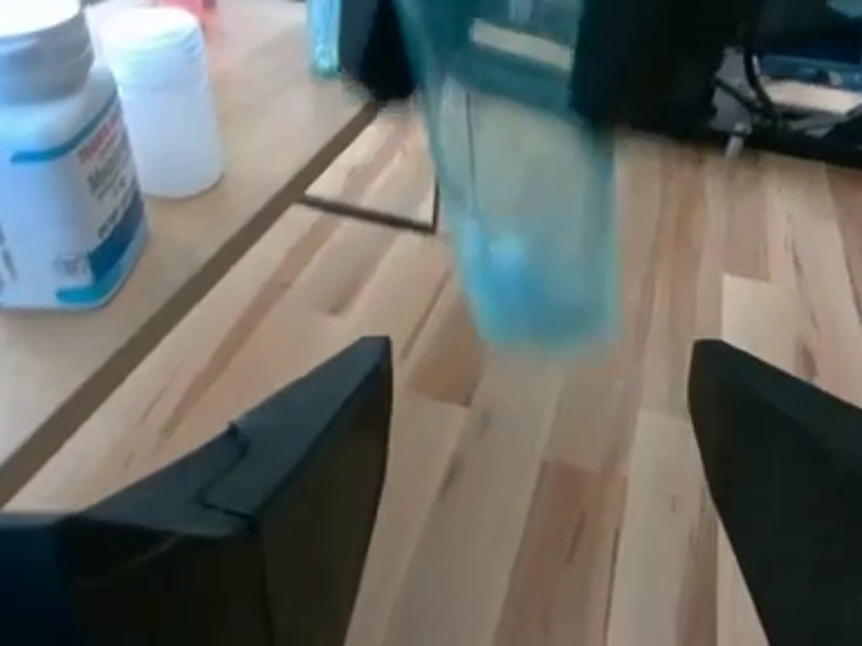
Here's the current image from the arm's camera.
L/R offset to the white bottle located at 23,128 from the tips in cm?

12.7cm left

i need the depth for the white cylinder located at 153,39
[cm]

23.9cm

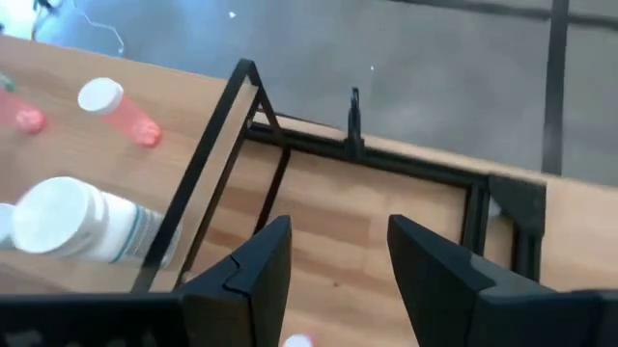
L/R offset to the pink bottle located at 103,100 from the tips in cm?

15.0cm left

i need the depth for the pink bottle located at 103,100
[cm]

20.4cm

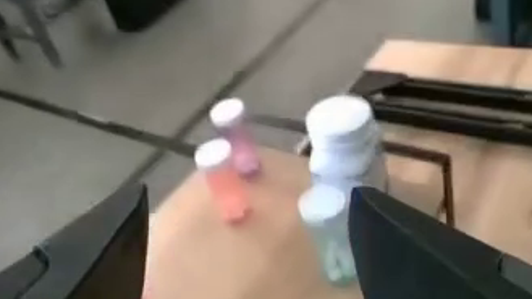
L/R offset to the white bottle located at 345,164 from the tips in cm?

6.9cm right

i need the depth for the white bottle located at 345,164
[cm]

30.8cm

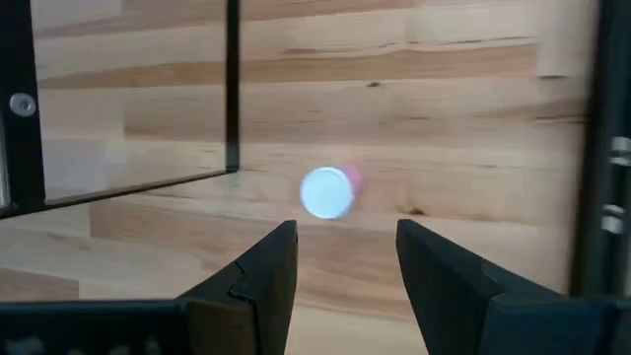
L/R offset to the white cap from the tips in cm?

0.8cm left

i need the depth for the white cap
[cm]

16.8cm

